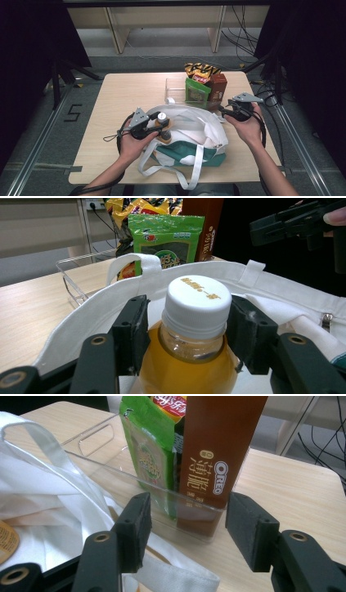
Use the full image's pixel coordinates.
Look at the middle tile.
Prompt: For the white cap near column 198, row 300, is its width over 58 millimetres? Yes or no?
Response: No

